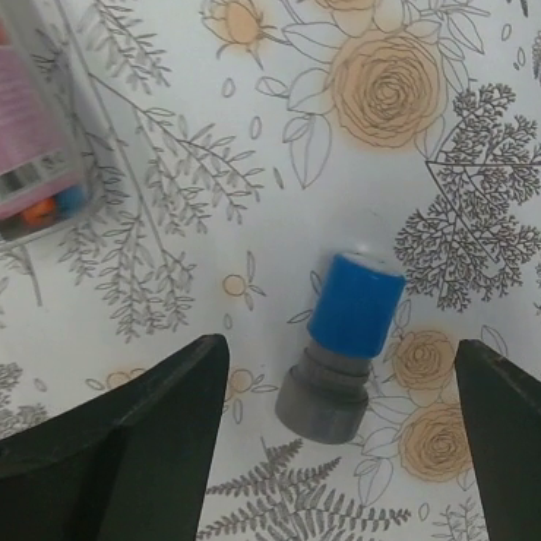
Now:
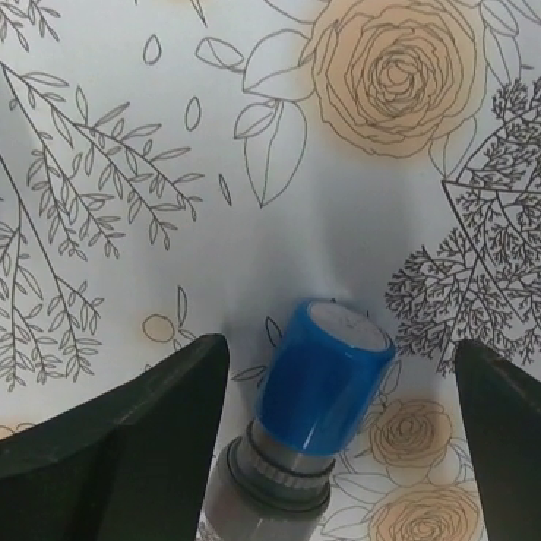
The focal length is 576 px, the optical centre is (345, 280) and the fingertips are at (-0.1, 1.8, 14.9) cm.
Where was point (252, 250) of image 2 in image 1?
[298, 221]
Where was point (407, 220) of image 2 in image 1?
[404, 191]
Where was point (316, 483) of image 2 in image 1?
[359, 382]
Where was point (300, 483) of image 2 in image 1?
[347, 380]
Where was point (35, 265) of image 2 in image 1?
[149, 242]
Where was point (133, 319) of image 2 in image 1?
[217, 279]
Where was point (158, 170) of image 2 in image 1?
[233, 167]
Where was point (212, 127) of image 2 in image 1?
[269, 136]
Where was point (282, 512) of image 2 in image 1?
[336, 403]
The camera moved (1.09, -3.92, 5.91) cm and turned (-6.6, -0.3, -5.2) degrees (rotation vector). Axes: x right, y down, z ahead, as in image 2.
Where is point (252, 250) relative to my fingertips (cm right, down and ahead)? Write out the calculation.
Match in image 1: (298, 221)
Lens distortion: small
With the camera's turn undone = (298, 221) rotated by (6.6, 0.3, 5.2) degrees = (309, 149)
Disparity in y = 149 − 250 = -101 px
Pixels from centre = 149 − 280 = -131 px
Depth = (focal length × move down − pixels from centre × move ahead) ÷ disparity = (576 × (-3.92) − (-131) × 5.91) ÷ (-101) = (-2257.92 − (-774.21)) ÷ (-101) = -1483.71 ÷ (-101) = 14.7 cm
Right of the camera = (x − centre x) × depth ÷ focal length = (252 − 345) × 14.7 ÷ 576 = -2.4 cm
Down from the camera = (y − centre y) × depth ÷ focal length = (250 − 280) × 14.7 ÷ 576 = -0.8 cm
Offset = (right, down, depth) − fingertips = (-2.4, -0.8, 14.7) − (-0.1, 1.8, 14.9) = (-2.3, -2.6, -0.2) cm
Between the fingers? no
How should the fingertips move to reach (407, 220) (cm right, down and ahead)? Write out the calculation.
Match in image 1: (404, 191)
Lens distortion: small
With the camera's turn undone = (404, 191) rotated by (6.6, 0.3, 5.2) degrees = (420, 128)
Disparity in y = 128 − 220 = -92 px
Pixels from centre = 128 − 280 = -152 px
Depth = (focal length × move down − pixels from centre × move ahead) ÷ disparity = (576 × (-3.92) − (-152) × 5.91) ÷ (-92) = (-2257.92 − (-898.32)) ÷ (-92) = -1359.6 ÷ (-92) = 14.8 cm
Right of the camera = (x − centre x) × depth ÷ focal length = (407 − 345) × 14.8 ÷ 576 = 1.6 cm
Down from the camera = (y − centre y) × depth ÷ focal length = (220 − 280) × 14.8 ÷ 576 = -1.5 cm
Offset = (right, down, depth) − fingertips = (1.6, -1.5, 14.8) − (-0.1, 1.8, 14.9) = (1.7, -3.3, -0.1) cm
Between the fingers? no
